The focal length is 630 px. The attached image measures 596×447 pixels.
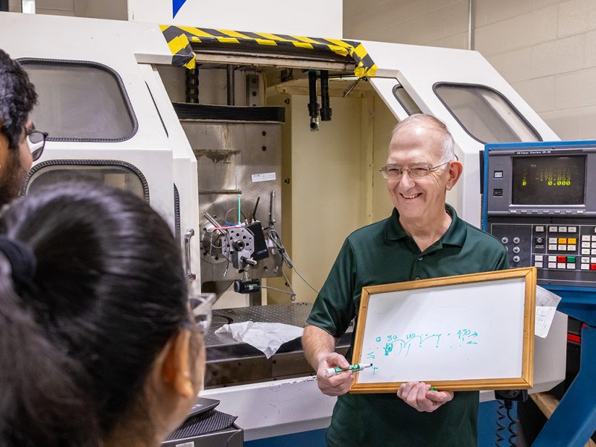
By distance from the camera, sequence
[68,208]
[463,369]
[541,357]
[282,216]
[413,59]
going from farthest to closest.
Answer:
[282,216] → [413,59] → [541,357] → [463,369] → [68,208]

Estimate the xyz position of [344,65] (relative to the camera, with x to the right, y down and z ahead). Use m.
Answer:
(0.15, -0.51, 2.02)

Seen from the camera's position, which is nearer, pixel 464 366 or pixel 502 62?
pixel 464 366

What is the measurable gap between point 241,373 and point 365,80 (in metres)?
1.17

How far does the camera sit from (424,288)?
1439mm

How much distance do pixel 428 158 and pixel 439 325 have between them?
1.27 ft

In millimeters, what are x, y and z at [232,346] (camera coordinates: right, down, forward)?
(-176, 327, 1683)

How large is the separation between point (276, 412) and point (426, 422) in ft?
1.39

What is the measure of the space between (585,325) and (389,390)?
2.24 ft

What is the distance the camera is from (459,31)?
3.17 m

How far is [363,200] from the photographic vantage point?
2.96 metres

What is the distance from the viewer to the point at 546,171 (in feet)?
5.52

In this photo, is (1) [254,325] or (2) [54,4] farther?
(2) [54,4]

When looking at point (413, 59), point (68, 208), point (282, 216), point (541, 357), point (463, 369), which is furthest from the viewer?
point (282, 216)

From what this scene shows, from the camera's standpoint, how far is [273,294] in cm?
279

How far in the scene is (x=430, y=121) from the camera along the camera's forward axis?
4.99 feet

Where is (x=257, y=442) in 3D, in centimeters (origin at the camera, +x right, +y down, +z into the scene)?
(-11, 61, 174)

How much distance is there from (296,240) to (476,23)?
1429mm

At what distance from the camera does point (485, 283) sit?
4.57 feet

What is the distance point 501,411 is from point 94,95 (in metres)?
1.51

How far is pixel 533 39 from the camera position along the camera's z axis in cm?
283

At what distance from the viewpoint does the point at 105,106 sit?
1.64 meters

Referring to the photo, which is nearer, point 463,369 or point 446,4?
point 463,369
